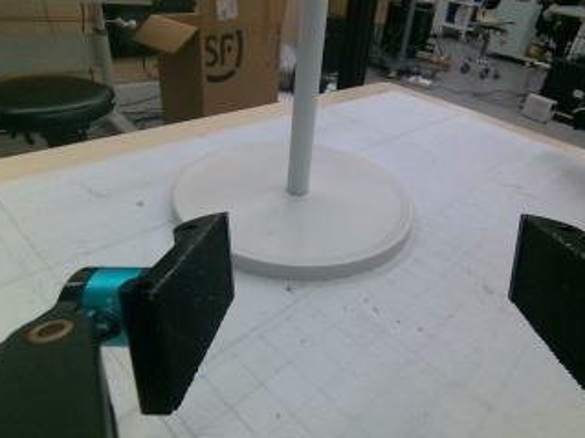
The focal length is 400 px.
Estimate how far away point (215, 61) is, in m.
1.667
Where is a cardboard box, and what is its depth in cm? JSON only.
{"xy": [215, 44], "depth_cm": 163.5}
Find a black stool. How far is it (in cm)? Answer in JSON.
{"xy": [52, 105], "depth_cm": 96.2}
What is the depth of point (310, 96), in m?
0.307
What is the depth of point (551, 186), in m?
0.465
